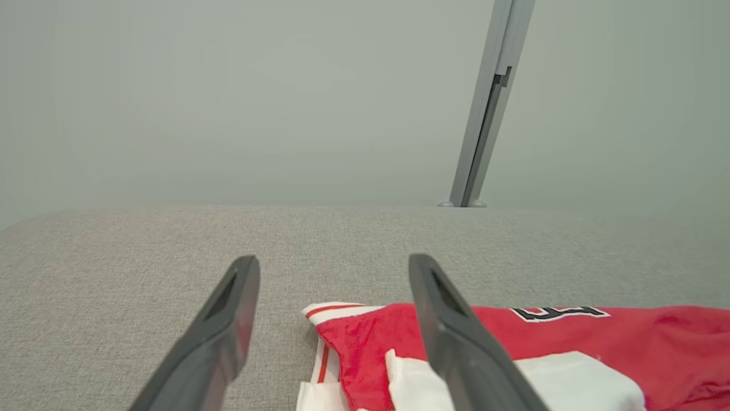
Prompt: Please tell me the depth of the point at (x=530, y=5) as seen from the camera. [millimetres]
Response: Roughly 668 millimeters from the viewpoint.

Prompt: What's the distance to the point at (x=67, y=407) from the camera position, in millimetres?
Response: I'd say 190 millimeters.

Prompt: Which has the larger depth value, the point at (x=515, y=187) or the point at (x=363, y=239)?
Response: the point at (x=515, y=187)

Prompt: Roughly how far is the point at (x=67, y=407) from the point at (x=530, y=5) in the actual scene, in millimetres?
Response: It comes to 797 millimeters.

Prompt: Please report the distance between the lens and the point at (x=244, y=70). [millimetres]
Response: It's 647 millimeters away.

